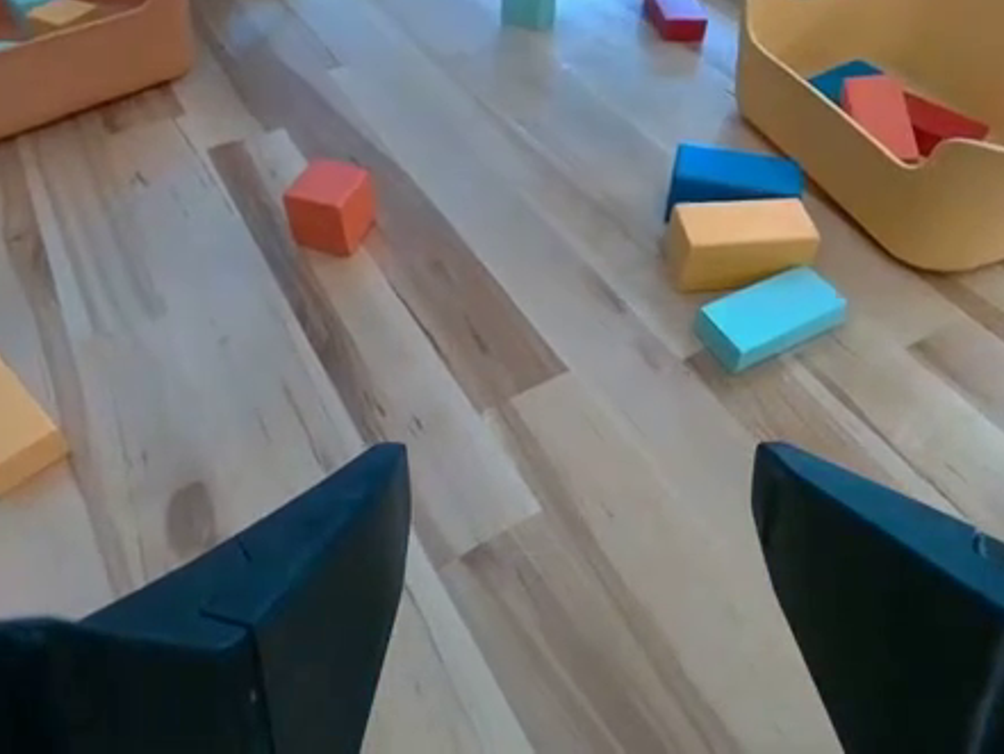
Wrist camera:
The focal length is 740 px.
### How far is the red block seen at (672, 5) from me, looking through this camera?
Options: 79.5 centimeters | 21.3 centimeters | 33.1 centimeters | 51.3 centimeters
51.3 centimeters

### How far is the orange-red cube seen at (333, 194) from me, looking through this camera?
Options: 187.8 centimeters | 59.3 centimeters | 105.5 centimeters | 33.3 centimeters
33.3 centimeters

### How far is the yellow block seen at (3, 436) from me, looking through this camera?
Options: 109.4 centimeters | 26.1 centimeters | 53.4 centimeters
26.1 centimeters

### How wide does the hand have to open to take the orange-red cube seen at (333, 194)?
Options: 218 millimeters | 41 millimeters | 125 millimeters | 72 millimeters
41 millimeters

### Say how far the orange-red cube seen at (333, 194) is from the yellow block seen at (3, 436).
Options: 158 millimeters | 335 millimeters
158 millimeters

